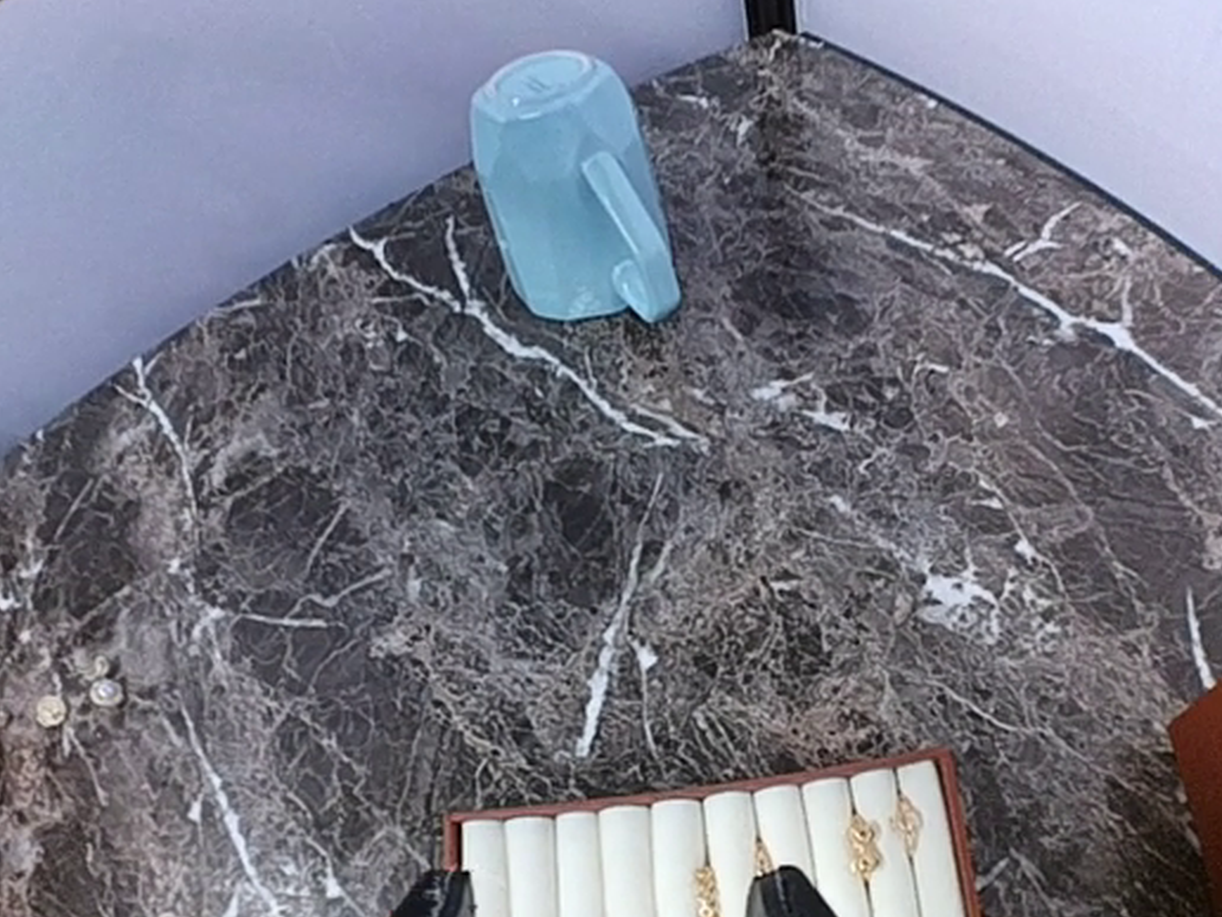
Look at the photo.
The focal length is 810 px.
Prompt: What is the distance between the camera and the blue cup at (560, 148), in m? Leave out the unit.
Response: 0.311

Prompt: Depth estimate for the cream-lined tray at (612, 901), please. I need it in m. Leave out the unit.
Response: 0.215

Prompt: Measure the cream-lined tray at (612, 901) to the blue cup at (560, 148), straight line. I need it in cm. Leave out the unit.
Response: 27.7

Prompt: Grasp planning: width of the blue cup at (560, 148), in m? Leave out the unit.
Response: 0.074

